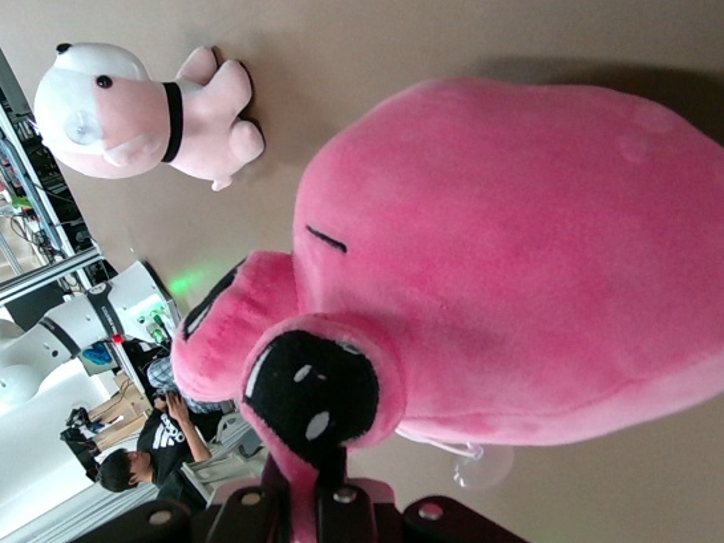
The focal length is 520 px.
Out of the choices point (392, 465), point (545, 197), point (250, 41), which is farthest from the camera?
point (392, 465)

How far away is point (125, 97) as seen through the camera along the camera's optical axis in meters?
0.401

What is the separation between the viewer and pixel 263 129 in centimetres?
48.9

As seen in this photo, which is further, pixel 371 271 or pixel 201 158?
pixel 201 158

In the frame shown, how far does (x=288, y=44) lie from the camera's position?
0.397 meters

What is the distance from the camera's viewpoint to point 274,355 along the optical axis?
0.135 metres

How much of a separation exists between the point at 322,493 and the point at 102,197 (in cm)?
132.3

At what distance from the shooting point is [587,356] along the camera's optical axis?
6.28 inches

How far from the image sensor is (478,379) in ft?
0.535

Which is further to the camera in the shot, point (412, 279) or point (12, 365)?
point (12, 365)

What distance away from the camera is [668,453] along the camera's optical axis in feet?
1.013

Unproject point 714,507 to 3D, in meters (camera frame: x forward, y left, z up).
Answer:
(0.304, -0.204, -0.137)

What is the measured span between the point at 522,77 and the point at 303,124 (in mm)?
216

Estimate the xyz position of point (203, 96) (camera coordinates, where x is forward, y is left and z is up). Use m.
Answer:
(0.447, 0.140, 0.155)

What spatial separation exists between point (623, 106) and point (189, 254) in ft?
2.666

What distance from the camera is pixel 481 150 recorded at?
165mm

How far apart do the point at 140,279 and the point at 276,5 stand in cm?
91.8

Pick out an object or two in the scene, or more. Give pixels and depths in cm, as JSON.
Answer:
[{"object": "pink toy", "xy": [540, 252], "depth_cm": 15.7}]
